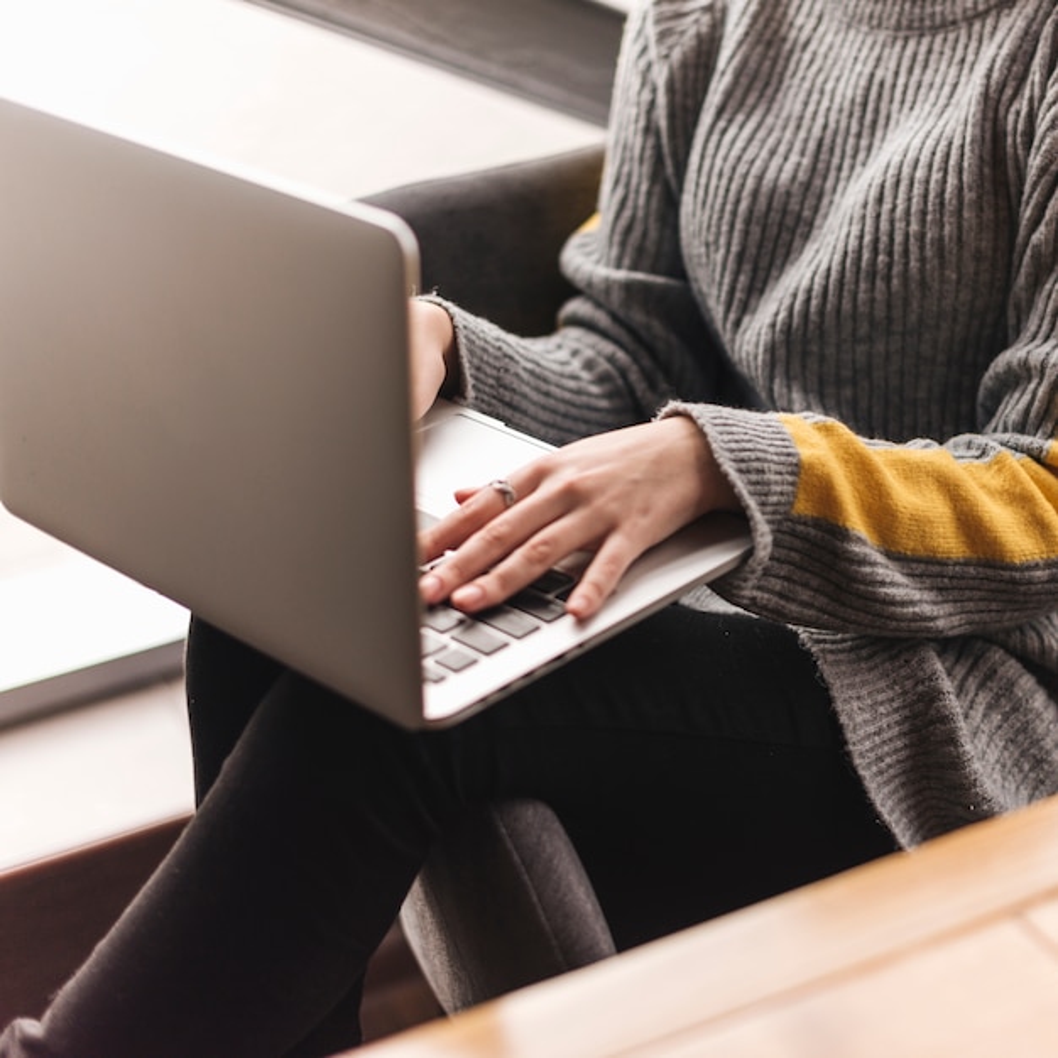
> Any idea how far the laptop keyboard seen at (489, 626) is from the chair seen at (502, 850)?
About 0.7 ft.
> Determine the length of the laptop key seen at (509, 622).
About 0.1 ft.
